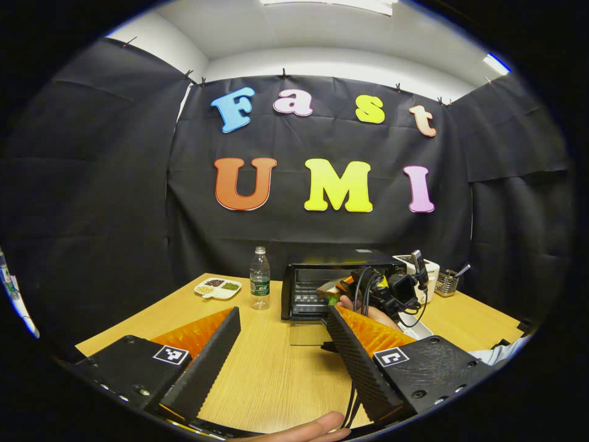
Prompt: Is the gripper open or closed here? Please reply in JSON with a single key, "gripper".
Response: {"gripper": "open"}

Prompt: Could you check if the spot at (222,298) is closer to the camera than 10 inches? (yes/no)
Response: No

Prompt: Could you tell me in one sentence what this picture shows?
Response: A fisheye view past a gripper's two jaws shows a wooden table with a bottle, a sectioned dish and some dark equipment on it, in front of black curtains with colorful letters.

